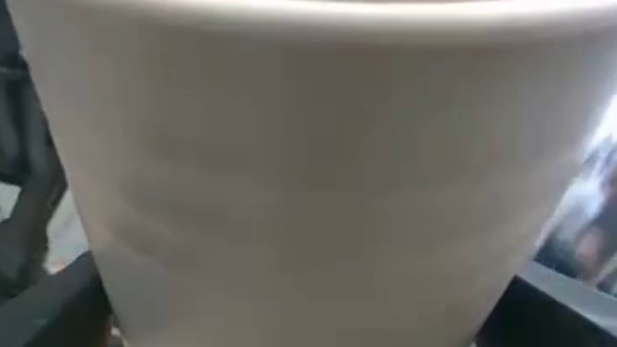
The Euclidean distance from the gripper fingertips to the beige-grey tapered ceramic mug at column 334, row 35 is 0.074 meters.
